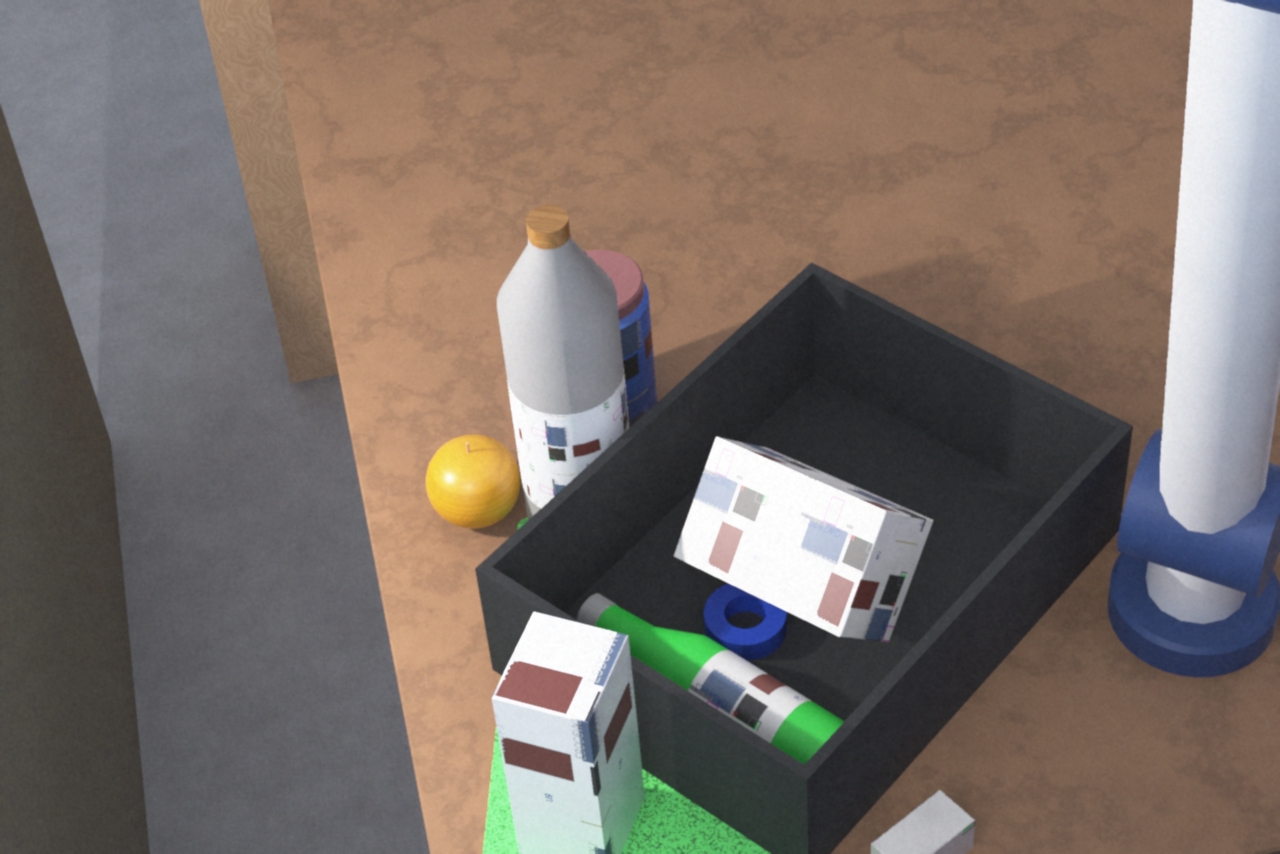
What's the depth of the box located at (803, 540) in this frame in metres?

It's about 1.74m away.

So how far away from us is the bottle located at (560, 357) in this picture in metres?

Around 1.73m.

what is distance between the bottle located at (560, 357) and the box located at (803, 540)
Report lengths in metres.

I get 0.22m.

How far is the spot at (807, 280) from where the picture was taken in metres?

About 1.92m from the camera.

